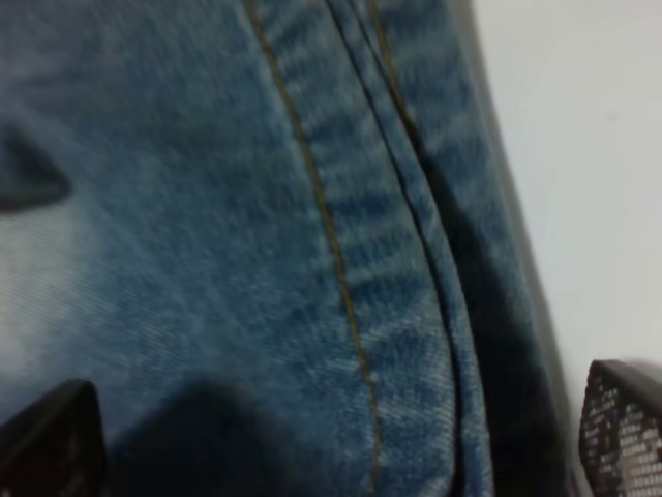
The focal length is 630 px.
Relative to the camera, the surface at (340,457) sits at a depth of 13 cm.
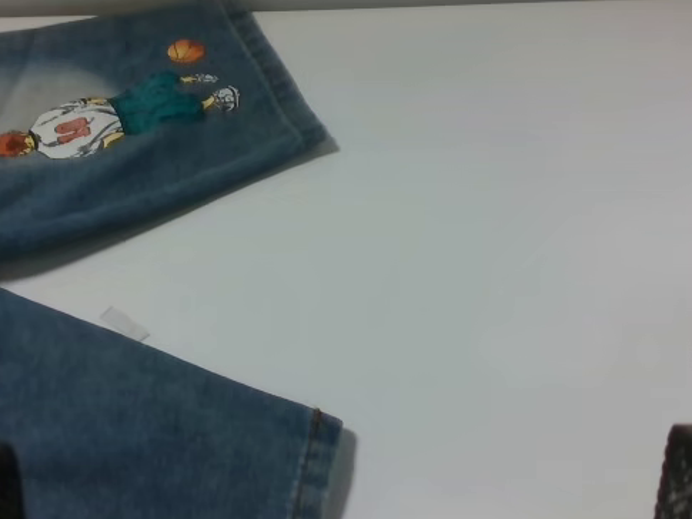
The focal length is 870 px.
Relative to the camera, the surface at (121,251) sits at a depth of 51 cm.
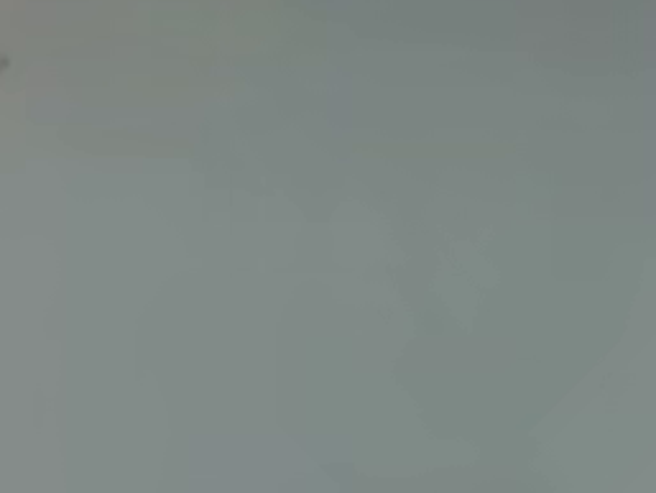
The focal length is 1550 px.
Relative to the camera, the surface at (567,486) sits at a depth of 46 cm.
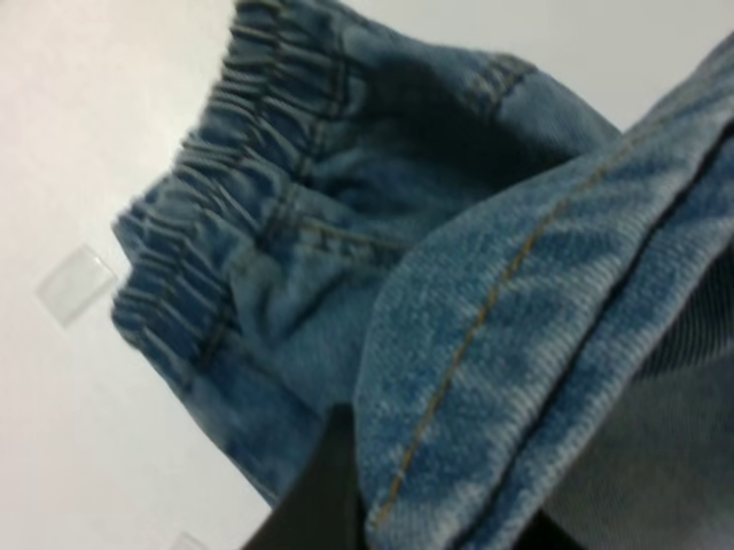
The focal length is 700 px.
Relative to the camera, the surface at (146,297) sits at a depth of 26 cm.
